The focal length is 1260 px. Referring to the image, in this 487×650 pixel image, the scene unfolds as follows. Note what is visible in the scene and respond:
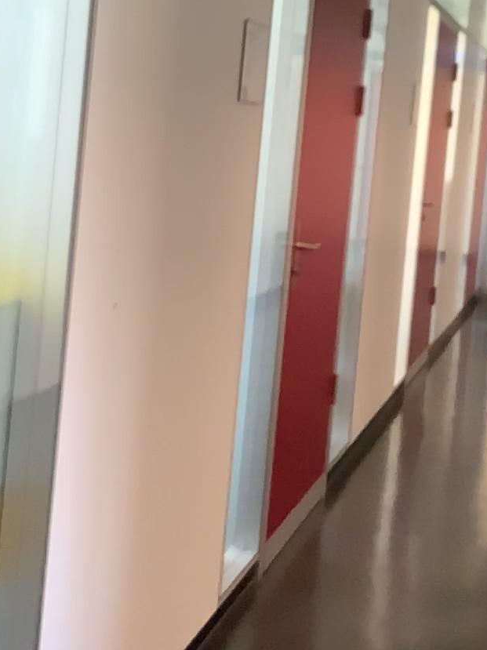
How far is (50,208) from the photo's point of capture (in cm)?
226

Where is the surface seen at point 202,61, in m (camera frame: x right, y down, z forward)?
(-0.10, -0.62, 2.95)

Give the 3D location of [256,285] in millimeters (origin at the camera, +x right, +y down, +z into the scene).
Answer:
(36, -114, 3636)

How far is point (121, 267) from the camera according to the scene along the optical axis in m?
2.56

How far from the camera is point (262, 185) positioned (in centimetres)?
355

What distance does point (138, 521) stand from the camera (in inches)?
115

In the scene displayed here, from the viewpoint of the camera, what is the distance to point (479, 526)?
4.79m

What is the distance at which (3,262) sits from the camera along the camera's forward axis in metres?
2.22

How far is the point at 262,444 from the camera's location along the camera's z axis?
13.3ft

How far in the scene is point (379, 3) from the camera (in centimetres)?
480

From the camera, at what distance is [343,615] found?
387cm
